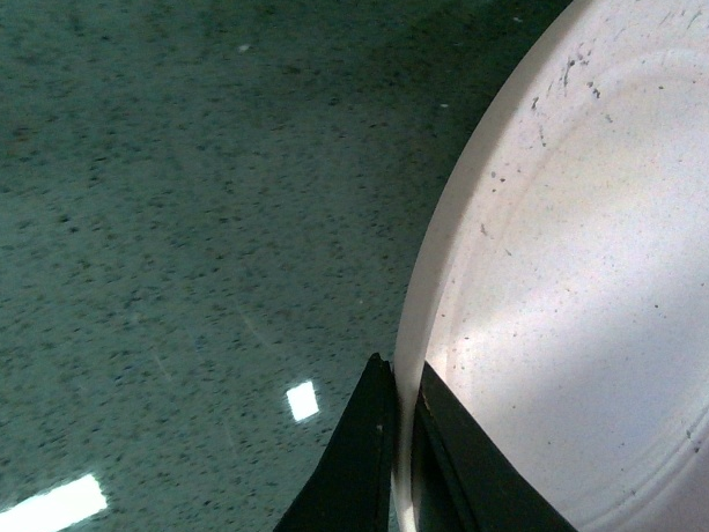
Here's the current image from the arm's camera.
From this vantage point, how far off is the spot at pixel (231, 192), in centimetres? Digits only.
19.6
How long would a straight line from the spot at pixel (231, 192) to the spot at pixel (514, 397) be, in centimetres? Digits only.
13.7
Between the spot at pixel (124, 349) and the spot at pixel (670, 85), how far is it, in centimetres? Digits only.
20.6
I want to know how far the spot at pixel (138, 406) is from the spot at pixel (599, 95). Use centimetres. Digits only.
19.7
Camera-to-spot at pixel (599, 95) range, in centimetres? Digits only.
11.2
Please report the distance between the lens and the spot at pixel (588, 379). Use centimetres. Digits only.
14.0
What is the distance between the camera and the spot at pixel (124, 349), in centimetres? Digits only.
18.6
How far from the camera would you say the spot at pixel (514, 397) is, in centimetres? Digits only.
12.6
